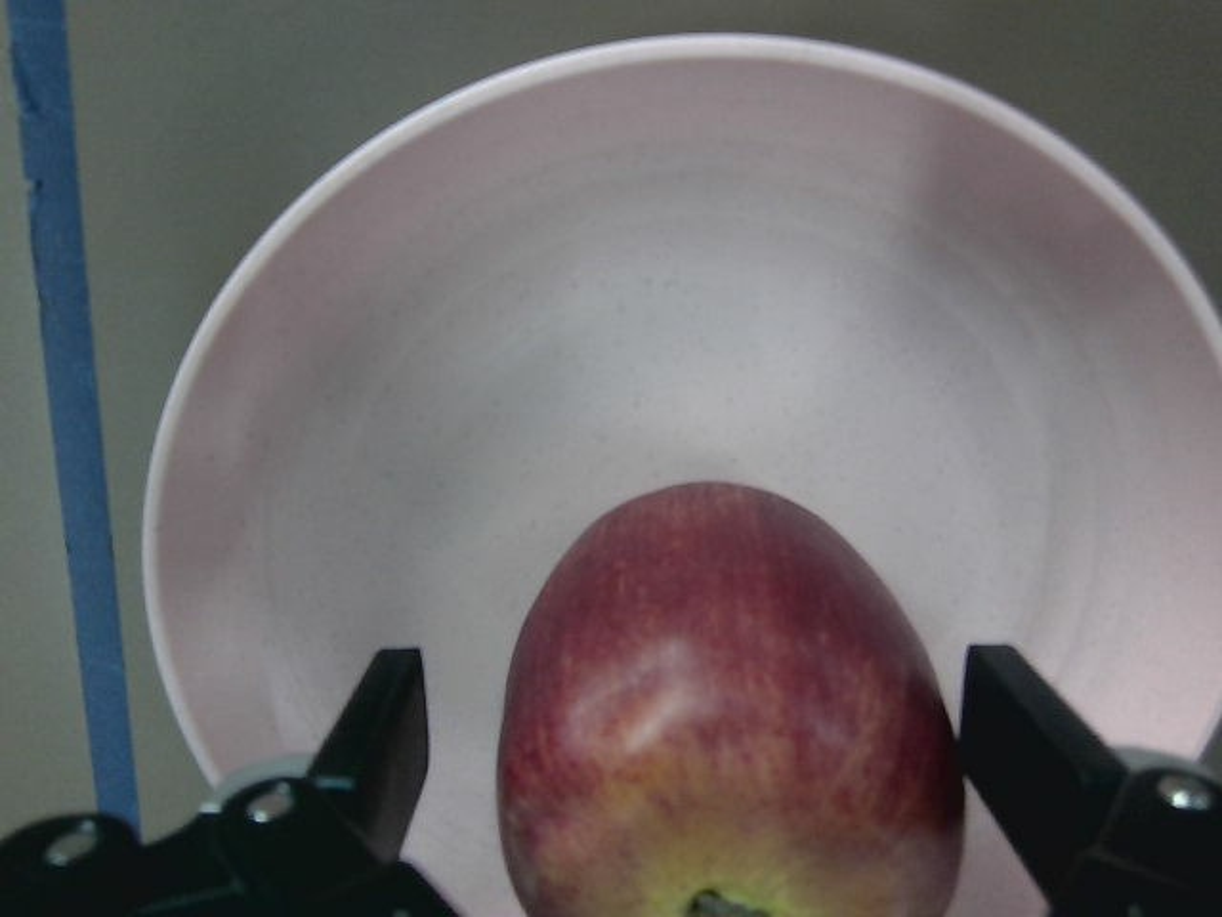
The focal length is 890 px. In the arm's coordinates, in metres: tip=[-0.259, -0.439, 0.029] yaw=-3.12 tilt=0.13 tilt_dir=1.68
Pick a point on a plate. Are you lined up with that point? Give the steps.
Plate: pixel (799, 268)
Going straight down, the gripper lands at: (690, 672)
Error right in the picture ≈ 0.019 m
Error up in the picture ≈ 0.069 m
Picture right, in the arm's axes = (cos(yaw), sin(yaw)) = (cos(-3.12), sin(-3.12)) = (-1.000, -0.022)
Picture up, in the arm's axes = (-sin(yaw), cos(yaw)) = (0.022, -1.000)
Move = error right × picture right + error up × picture up = 0.019 × (-1.000, -0.022) + 0.069 × (0.022, -1.000) = (-0.017, -0.069) m
New position = tip + move = (-0.259, -0.439) + (-0.017, -0.069) = (-0.276, -0.508) m
Length of the move = √((-0.017)² + (-0.069)²) = 0.071 m
Lined up (within 0.02 m)? 0.071 ≥ 0.02, so no
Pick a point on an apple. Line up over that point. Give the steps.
Apple: pixel (728, 736)
Going straight down, the gripper lands at: (690, 672)
Error right in the picture ≈ 0.001 m
Error up in the picture ≈ 0.019 m (as if seen from straight overhead; perspective puts the point's pixel below the landing spot)
Picture right, in the arm's axes = (cos(yaw), sin(yaw)) = (cos(-3.12), sin(-3.12)) = (-1.000, -0.022)
Picture up, in the arm's axes = (-sin(yaw), cos(yaw)) = (0.022, -1.000)
Move = error right × picture right + error up × picture up = 0.001 × (-1.000, -0.022) + 0.019 × (0.022, -1.000) = (-0.001, -0.019) m
New position = tip + move = (-0.259, -0.439) + (-0.001, -0.019) = (-0.260, -0.458) m
Length of the move = √((-0.001)² + (-0.019)²) = 0.019 m
Lined up before the move (within 0.02 m)? 0.019 < 0.02, so yes
